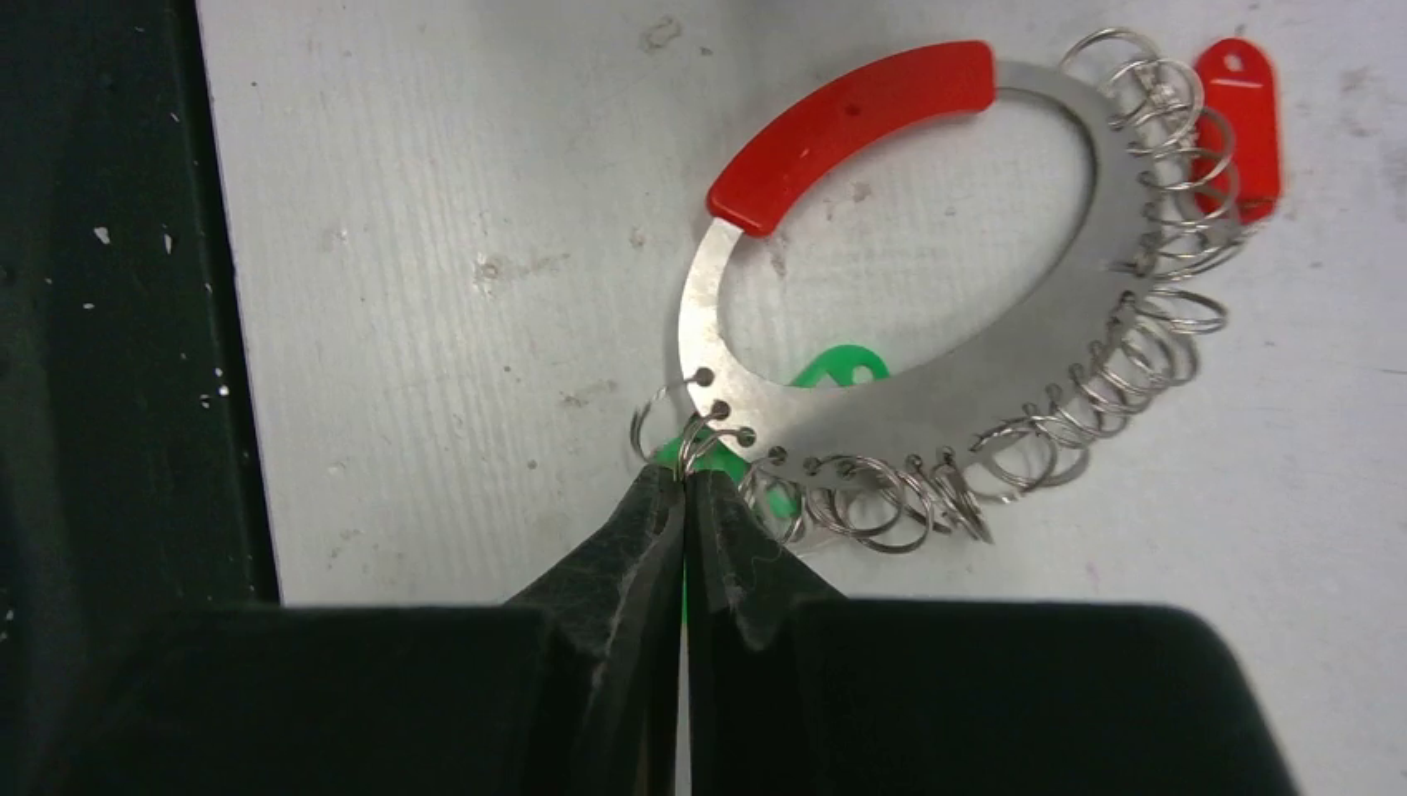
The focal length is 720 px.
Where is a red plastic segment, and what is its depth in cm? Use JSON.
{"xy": [934, 82], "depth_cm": 17.3}
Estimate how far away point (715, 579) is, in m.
0.088
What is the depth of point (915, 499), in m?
0.174
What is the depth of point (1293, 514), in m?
0.183
